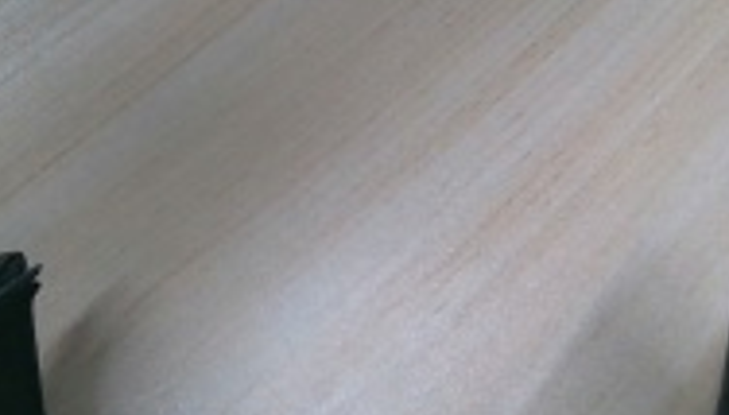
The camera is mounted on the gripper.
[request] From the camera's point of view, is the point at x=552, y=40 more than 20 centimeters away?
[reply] No
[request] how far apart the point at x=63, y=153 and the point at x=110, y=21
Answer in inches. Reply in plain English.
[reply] Measured point to point, the point at x=63, y=153 and the point at x=110, y=21 are 1.0 inches apart.
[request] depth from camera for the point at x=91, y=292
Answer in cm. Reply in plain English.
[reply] The distance between the lens and the point at x=91, y=292 is 10.7 centimeters.
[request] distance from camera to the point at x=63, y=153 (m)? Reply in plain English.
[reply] From the lens, the point at x=63, y=153 is about 0.118 meters away.
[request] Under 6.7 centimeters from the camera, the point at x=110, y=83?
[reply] No
